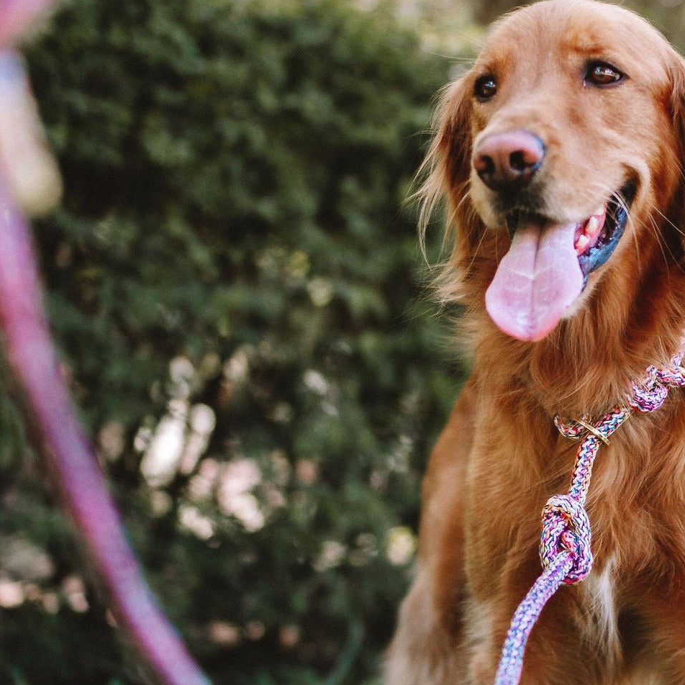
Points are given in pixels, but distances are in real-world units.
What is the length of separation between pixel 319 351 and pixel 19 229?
3832mm

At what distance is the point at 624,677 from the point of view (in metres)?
2.35

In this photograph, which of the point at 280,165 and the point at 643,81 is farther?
the point at 280,165

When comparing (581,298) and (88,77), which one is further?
(88,77)

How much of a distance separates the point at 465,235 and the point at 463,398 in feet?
1.94

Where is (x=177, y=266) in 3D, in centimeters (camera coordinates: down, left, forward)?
(-34, 73, 418)

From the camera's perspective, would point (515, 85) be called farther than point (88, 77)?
No

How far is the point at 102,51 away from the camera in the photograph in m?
3.91

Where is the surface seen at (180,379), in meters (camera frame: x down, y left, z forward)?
(0.17, 0.74, 4.28)

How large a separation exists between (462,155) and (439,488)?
41.6 inches

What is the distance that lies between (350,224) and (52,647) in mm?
2341

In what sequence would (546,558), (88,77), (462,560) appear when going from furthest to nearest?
(88,77) > (462,560) > (546,558)

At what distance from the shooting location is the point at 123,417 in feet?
13.3

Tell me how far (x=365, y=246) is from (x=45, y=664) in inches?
94.5

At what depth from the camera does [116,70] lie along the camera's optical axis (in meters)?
3.93

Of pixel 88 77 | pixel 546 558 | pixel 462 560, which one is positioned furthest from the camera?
pixel 88 77

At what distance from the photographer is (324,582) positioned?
4.60 m

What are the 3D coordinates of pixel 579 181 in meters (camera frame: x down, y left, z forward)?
(-0.35, -0.51, 2.10)

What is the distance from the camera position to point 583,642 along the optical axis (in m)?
2.29

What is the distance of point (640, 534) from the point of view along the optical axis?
215 cm

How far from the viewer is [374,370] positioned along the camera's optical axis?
4627 millimetres

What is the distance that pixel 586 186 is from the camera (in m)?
2.11

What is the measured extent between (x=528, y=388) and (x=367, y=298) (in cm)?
216
